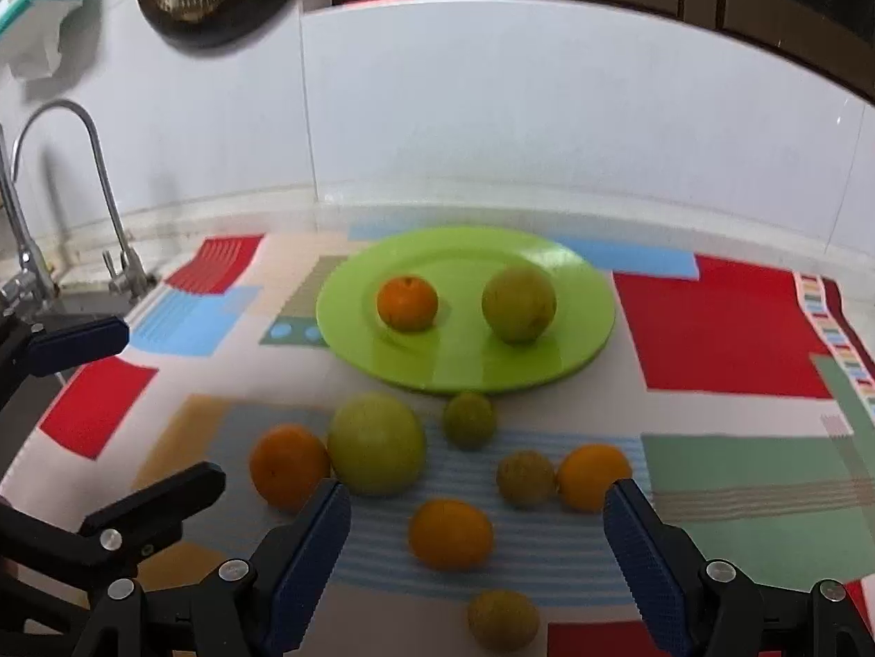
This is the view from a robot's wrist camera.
Q: Is the yellow-green fruit at pixel <517, 304> less than 20 mm in width? True or false?
A: false
Q: how far and which way, in camera directions (left/right, up/down, forward/back), is the yellow-green fruit at pixel <517, 304> from the green plate at pixel <581, 346>? (Unit: millimetres) Roughly is fine.
A: left: 41 mm, up: 26 mm, back: 4 mm
Q: Based on the photo, is the large green fruit at pixel <377, 443> narrow enough to grip with fingers that open to 80 mm? True or false?
A: true
Q: which direction does the large green fruit at pixel <377, 443> need to be dragged to reach the yellow-green fruit at pixel <517, 304>, right or left?
A: right
Q: If someone slid the large green fruit at pixel <377, 443> over to the yellow-green fruit at pixel <517, 304>, would it travel up or down in the frame?
A: up
